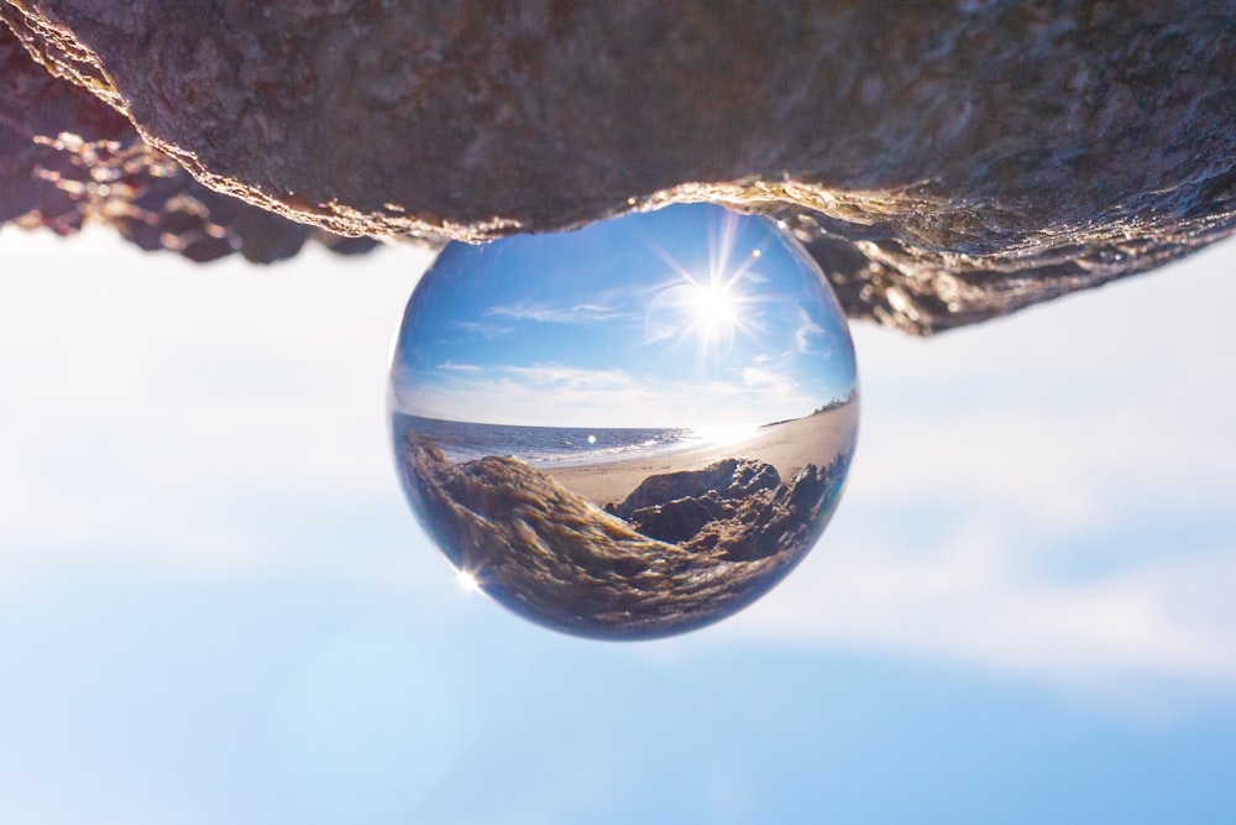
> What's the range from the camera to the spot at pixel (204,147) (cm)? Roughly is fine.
Approx. 15 centimeters
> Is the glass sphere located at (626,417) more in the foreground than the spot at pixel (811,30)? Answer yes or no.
No
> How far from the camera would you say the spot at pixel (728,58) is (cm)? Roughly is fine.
Approx. 14 centimeters
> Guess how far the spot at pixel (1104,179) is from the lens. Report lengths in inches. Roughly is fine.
Approx. 6 inches
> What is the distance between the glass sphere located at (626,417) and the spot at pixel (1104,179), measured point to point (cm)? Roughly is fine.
Approx. 8 centimeters
